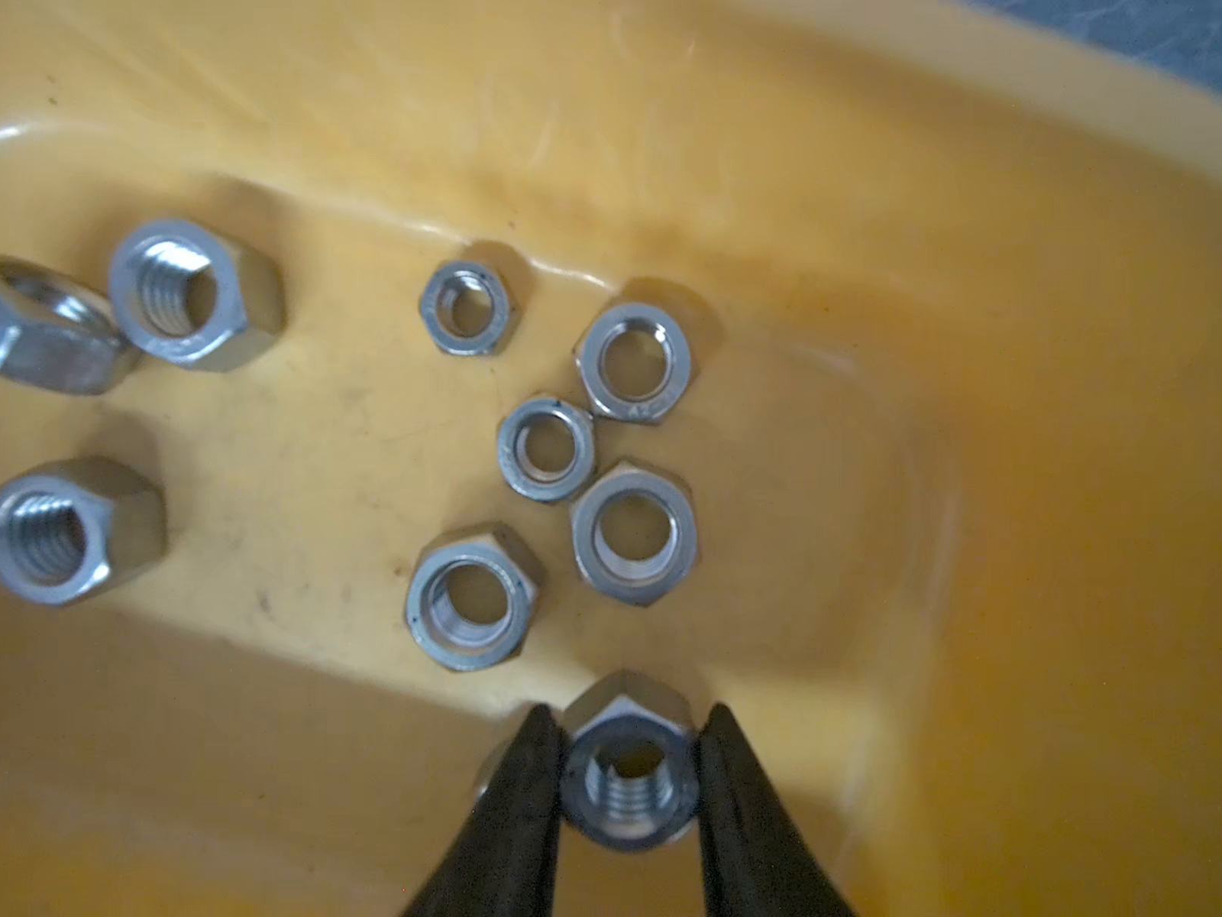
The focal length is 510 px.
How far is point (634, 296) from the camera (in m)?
0.102
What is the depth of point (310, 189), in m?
0.101
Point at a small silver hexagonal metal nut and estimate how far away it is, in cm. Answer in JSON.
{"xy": [628, 781], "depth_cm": 9.2}
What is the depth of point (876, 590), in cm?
10.6
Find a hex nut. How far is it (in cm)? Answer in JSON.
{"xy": [205, 329], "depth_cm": 9.4}
